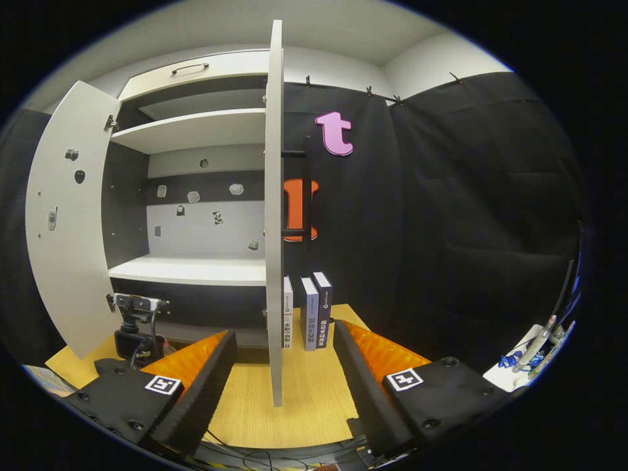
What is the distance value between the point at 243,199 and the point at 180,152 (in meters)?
0.353

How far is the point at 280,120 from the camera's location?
196 millimetres

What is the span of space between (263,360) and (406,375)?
74.3 cm

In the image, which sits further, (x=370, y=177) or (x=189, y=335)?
(x=370, y=177)

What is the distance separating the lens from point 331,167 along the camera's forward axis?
35.95 inches

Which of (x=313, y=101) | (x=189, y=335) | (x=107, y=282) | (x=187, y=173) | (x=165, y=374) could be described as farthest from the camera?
(x=313, y=101)

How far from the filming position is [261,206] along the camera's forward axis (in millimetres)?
750

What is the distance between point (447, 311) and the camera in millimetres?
765

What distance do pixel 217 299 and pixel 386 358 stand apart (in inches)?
32.19

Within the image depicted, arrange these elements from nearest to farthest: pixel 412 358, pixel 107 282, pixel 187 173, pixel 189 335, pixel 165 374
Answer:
1. pixel 165 374
2. pixel 412 358
3. pixel 107 282
4. pixel 189 335
5. pixel 187 173

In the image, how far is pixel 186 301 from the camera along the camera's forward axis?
70.2 cm

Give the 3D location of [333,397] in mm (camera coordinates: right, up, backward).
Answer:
(88, -541, -448)

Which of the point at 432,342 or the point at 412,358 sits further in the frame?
the point at 432,342

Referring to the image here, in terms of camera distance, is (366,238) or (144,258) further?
(366,238)

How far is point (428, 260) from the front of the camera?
0.888 m

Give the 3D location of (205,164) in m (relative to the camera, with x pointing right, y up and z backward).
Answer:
(-0.400, 0.314, -0.680)

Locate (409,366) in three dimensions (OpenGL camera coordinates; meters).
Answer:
(0.052, -0.072, -0.079)

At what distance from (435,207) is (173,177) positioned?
1.128 m

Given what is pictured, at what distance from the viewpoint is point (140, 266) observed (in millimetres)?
478

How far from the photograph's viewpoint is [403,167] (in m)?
0.982

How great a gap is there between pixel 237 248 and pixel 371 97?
1159mm

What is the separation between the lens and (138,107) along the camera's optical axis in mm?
391

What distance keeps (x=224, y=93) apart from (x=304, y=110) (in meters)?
0.474
